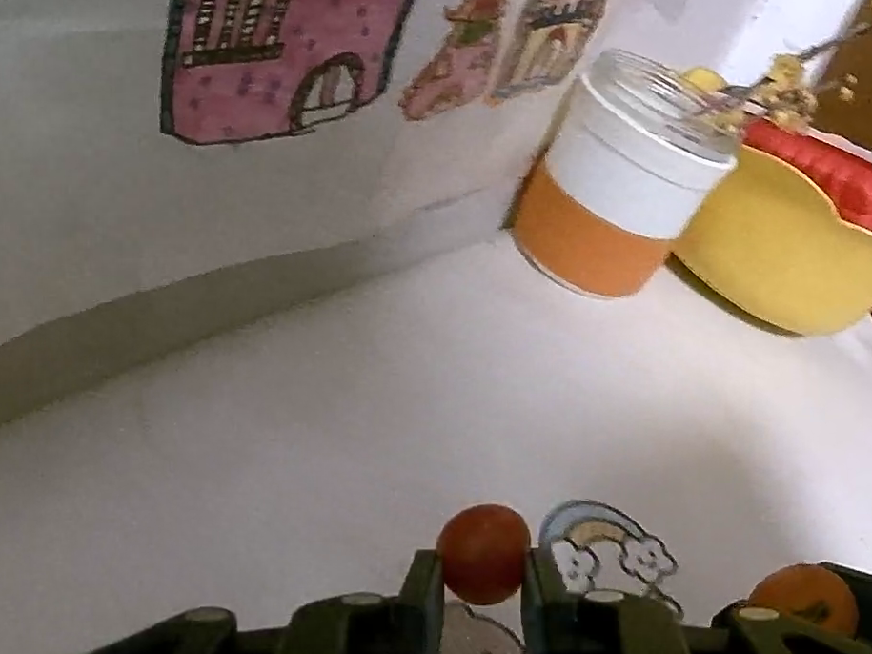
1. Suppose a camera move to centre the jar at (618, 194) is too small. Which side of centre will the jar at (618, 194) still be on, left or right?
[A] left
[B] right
[B]
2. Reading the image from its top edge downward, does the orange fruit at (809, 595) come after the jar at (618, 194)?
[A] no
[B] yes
[B]
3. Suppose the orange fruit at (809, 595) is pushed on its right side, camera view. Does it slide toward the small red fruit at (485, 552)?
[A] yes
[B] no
[A]
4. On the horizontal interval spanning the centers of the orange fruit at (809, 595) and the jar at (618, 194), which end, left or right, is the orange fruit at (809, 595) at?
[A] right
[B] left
[A]
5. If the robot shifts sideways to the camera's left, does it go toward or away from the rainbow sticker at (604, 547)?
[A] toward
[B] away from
[B]
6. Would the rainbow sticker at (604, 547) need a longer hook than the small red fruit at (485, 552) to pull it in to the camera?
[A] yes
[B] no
[A]
